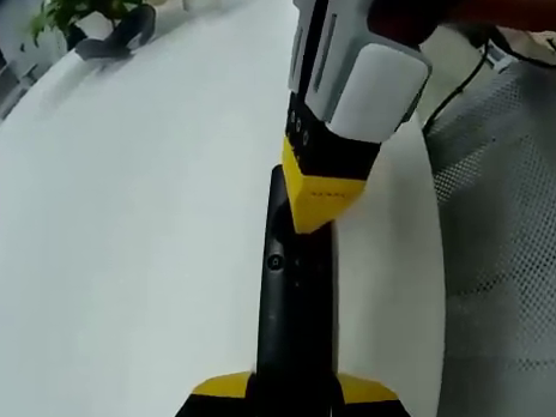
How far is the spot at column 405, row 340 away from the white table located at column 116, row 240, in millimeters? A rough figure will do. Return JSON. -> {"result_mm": 204}
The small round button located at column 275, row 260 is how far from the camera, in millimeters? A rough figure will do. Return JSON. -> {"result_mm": 134}
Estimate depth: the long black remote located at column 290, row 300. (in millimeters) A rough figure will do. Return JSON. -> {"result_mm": 123}
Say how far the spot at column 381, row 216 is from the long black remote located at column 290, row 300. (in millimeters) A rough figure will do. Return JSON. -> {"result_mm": 83}
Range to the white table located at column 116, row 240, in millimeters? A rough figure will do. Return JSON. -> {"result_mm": 158}
